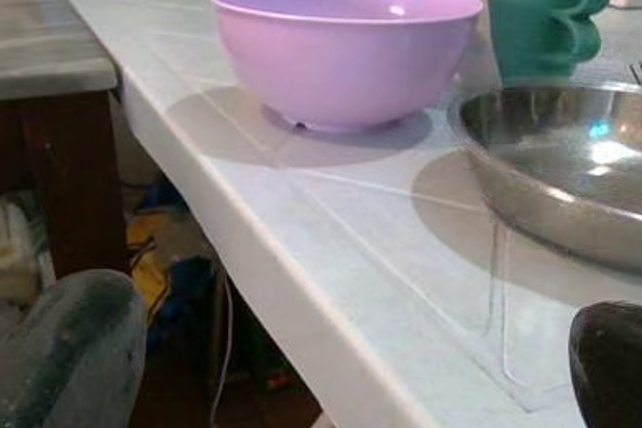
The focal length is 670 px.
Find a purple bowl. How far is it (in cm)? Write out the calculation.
Location: (335, 53)
Endpoints: (230, 54), (462, 54)
Span in pixels = 462 - 230 = 232 px
Actual span ≈ 11.4 cm
Depth = focal length · actual span / span in pixels = 670 · 11.4 / 232 = 32.9 cm
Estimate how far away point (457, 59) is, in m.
0.329
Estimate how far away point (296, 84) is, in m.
0.324
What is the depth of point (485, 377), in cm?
18.4
